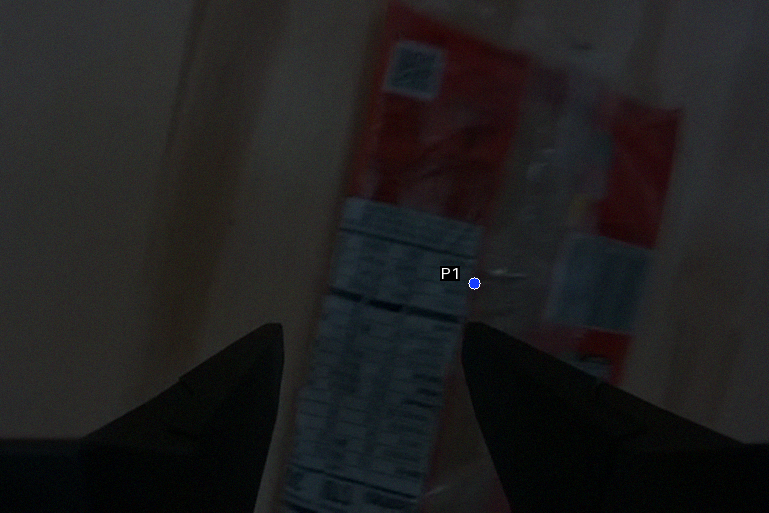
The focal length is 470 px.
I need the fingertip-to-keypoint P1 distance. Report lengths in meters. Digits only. 0.047
